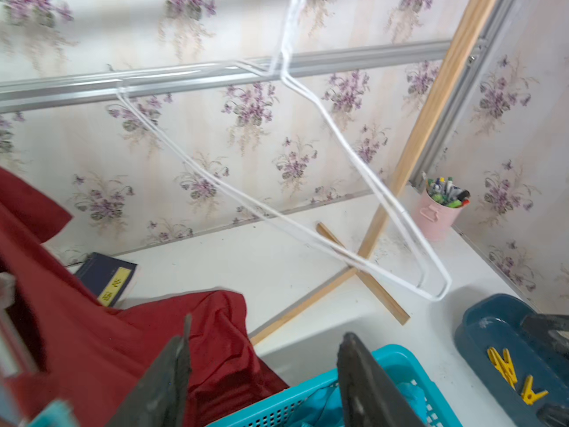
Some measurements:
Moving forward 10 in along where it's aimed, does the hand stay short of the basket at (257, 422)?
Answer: no
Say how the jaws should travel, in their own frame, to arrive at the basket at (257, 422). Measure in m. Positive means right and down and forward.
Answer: [-0.011, 0.372, 0.161]
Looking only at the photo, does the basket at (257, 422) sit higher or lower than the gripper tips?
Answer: lower
